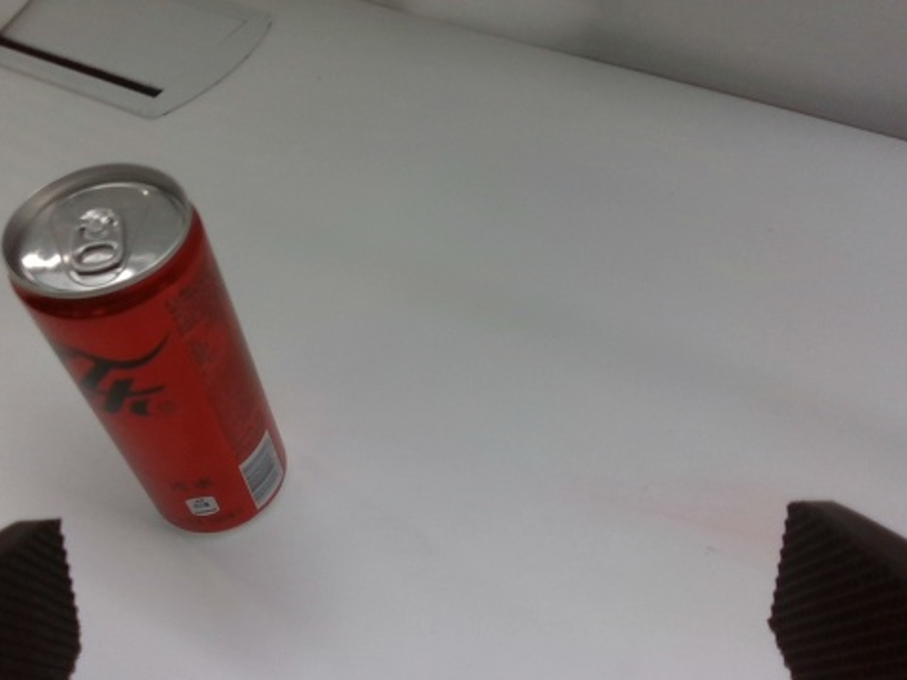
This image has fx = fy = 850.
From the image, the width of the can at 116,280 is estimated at 5.2 centimeters.
